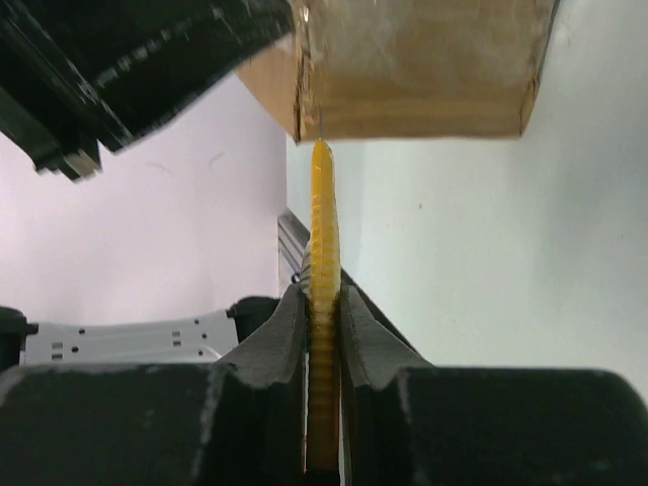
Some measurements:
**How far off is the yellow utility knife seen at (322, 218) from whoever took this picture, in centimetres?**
13.9

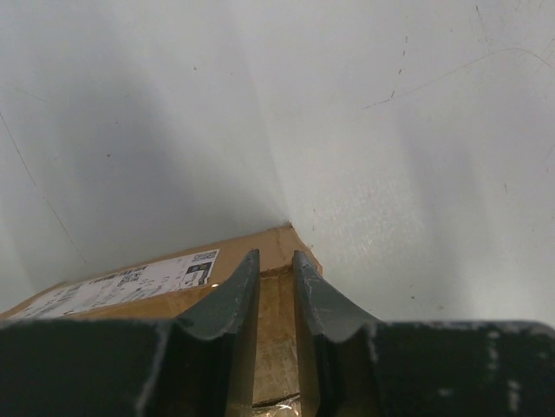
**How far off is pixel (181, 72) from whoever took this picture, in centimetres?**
26.1

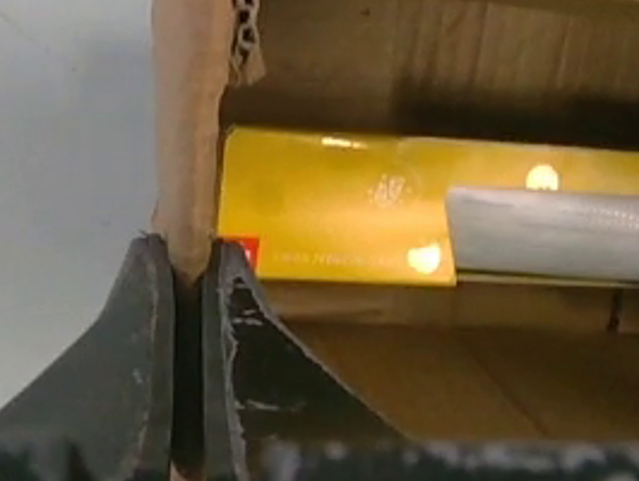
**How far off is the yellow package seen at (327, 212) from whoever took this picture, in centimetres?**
23.6

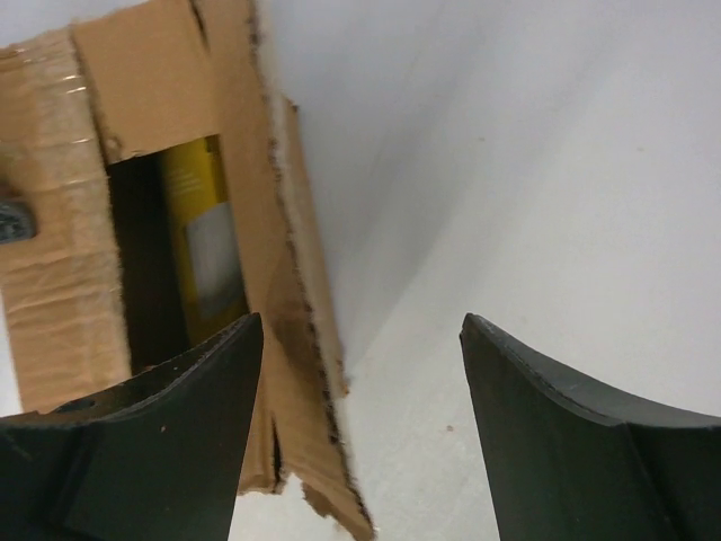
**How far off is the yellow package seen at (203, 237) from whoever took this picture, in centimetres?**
27.6

